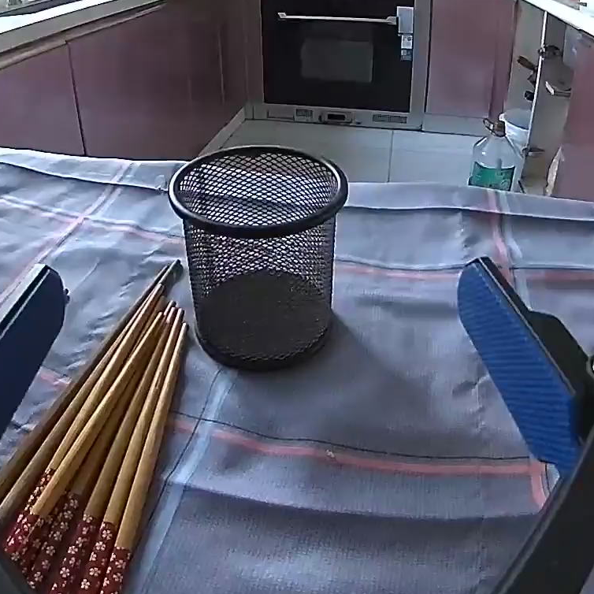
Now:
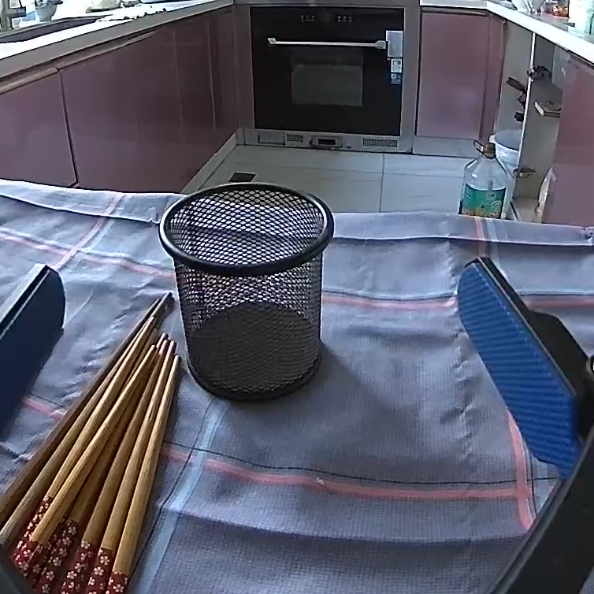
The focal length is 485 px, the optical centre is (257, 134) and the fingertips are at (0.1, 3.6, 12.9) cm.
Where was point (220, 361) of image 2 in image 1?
[229, 328]
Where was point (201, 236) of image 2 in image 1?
[211, 200]
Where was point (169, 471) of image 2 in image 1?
[175, 442]
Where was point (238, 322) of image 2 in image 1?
[248, 290]
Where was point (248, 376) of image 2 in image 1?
[257, 344]
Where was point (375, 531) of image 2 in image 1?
[386, 506]
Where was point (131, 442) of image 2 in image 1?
[136, 413]
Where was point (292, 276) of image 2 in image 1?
[303, 242]
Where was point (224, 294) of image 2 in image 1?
[233, 260]
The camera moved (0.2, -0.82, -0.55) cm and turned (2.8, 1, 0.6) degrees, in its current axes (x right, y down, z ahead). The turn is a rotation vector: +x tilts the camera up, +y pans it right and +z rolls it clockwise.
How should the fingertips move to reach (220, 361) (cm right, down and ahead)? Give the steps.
Same point in image 1: (229, 328)
Lens distortion: too large to triangulate
Depth by eye ≈ 23.8 cm
Right of the camera ≈ -2.0 cm
Down from the camera ≈ 12.1 cm
Offset = (right, down, depth) - fingertips = (-2.0, 12.1, 23.8) - (0.1, 3.6, 12.9) = (-2.1, 8.5, 10.9) cm
Would closing now pinch that exact spot? no
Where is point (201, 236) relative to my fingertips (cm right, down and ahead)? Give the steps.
Same point in image 1: (211, 200)
Lens distortion: too large to triangulate
Depth by eye ≈ 25.4 cm
Right of the camera ≈ -3.0 cm
Down from the camera ≈ 5.5 cm
Offset = (right, down, depth) - fingertips = (-3.0, 5.5, 25.4) - (0.1, 3.6, 12.9) = (-3.1, 1.9, 12.5) cm
Would closing now pinch that exact spot? no
